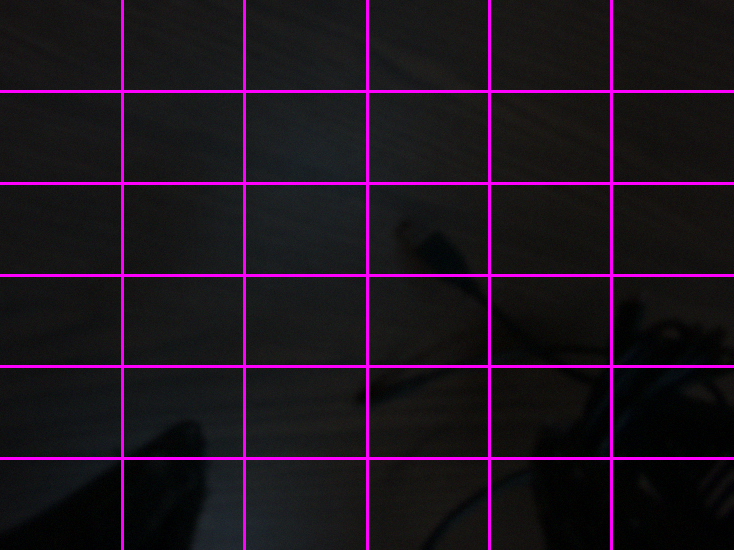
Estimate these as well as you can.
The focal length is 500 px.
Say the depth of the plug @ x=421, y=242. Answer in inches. 10.7
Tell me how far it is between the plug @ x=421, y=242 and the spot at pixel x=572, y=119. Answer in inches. 4.8
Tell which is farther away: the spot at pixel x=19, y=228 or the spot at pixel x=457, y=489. spot at pixel x=457, y=489
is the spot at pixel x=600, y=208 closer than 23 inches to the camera Yes.
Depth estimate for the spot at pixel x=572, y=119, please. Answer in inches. 11.6
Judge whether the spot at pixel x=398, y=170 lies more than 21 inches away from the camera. No.
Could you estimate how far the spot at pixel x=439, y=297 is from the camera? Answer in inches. 11.0
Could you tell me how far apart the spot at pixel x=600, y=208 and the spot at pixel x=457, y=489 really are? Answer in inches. 7.7
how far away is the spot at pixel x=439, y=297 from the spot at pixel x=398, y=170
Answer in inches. 2.9
